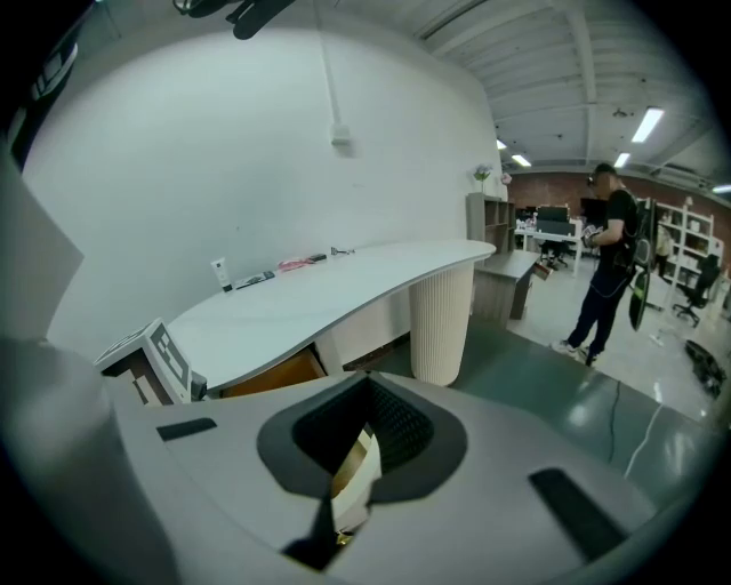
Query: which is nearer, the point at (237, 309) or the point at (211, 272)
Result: point at (237, 309)
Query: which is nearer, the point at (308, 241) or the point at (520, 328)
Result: point at (308, 241)
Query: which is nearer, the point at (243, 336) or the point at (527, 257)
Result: point at (243, 336)
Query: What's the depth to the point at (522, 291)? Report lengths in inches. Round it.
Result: 54
